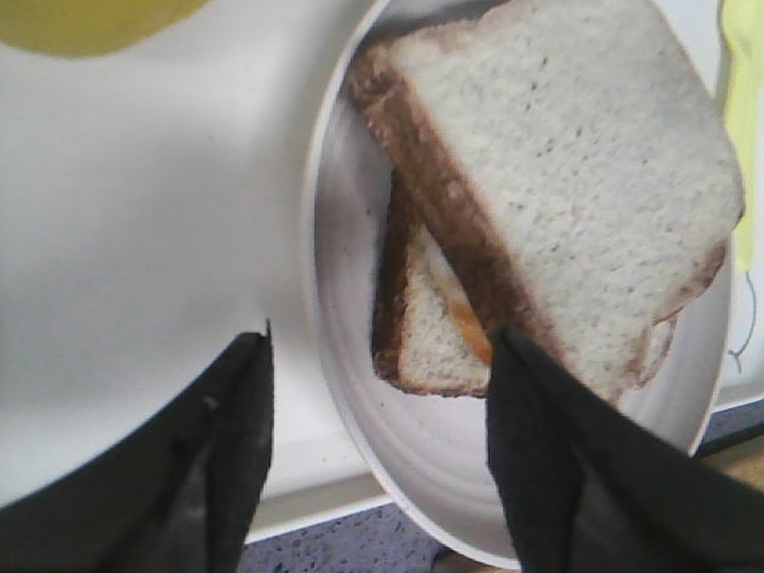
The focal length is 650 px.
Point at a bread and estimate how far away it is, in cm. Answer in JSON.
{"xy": [550, 131], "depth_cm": 18.2}
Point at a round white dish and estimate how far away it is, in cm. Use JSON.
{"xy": [423, 446], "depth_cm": 21.0}
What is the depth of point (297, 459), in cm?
19.5
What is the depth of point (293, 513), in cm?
18.5
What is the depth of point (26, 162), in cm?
15.4
